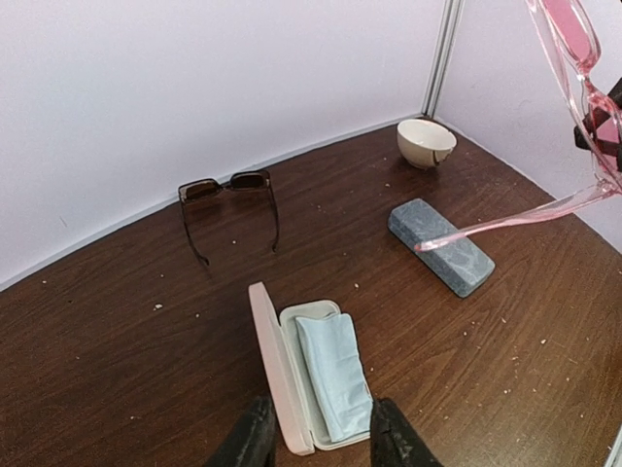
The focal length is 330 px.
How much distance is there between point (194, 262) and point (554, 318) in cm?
51.9

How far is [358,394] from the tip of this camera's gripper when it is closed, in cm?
23.5

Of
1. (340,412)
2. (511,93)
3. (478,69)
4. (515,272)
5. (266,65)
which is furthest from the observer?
(478,69)

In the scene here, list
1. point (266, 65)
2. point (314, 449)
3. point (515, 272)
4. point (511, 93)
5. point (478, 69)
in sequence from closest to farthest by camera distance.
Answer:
point (314, 449) < point (515, 272) < point (266, 65) < point (511, 93) < point (478, 69)

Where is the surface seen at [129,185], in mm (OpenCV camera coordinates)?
(-302, -92, 456)

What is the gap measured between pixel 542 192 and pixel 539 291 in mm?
304

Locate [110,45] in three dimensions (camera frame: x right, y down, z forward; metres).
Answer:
(-0.270, -0.256, 0.310)

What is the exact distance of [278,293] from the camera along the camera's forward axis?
0.396m

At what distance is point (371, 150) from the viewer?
2.095 feet

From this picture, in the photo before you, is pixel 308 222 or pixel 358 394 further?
pixel 308 222

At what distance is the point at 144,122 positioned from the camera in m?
0.412

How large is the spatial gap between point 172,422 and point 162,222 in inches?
11.89

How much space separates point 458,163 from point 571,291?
0.345 m

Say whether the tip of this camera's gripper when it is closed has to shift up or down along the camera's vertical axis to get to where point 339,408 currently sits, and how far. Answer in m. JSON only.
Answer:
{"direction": "down", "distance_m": 0.111}

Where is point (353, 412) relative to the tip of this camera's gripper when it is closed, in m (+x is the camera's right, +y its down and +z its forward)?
(0.032, 0.113, 0.200)

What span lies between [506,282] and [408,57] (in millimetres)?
547

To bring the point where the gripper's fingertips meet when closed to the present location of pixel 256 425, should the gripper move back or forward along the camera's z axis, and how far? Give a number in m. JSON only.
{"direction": "back", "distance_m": 0.020}

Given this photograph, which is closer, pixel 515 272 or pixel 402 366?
pixel 402 366

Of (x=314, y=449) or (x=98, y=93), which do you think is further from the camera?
(x=98, y=93)

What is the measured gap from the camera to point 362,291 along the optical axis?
40.6cm

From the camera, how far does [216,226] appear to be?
467 millimetres

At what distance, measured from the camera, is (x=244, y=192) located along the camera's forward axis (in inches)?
20.55

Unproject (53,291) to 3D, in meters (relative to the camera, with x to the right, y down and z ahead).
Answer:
(-0.385, 0.070, 0.364)

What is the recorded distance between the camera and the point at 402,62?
0.662 m

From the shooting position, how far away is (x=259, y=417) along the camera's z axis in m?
0.077

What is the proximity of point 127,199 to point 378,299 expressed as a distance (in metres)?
0.416

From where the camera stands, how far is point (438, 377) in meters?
0.329
